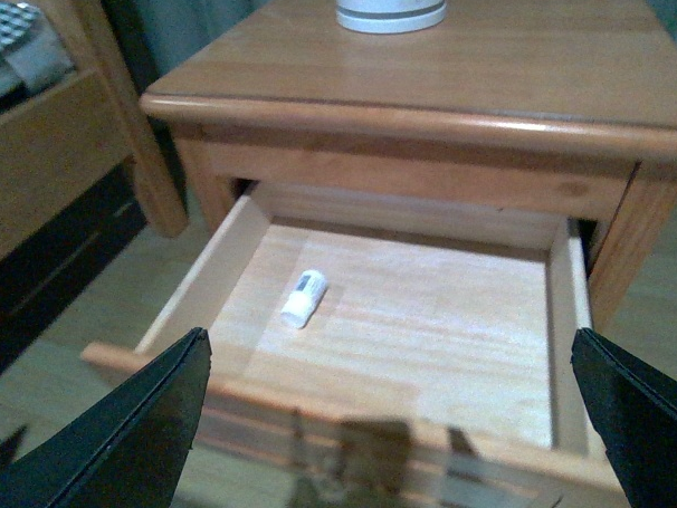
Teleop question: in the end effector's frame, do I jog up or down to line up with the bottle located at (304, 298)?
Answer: down
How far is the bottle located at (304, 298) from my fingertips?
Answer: 350 millimetres
